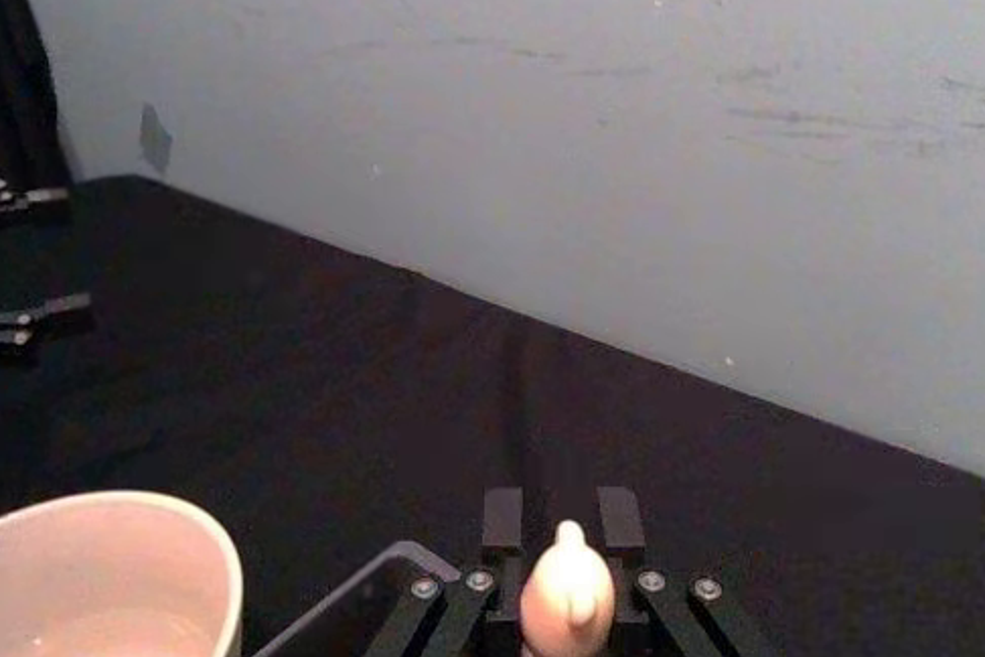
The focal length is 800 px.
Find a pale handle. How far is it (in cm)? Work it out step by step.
Location: (568, 595)
Opposite edges: (521, 594), (615, 594)
Size in pixels = 615 - 521 = 94 px
Actual size ≈ 1.6 cm
Distance = focal length × actual size / size in pixels = 800 × 1.6 / 94 = 13.6 cm
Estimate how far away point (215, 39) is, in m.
0.665
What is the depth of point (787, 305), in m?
0.424
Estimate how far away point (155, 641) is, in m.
0.296
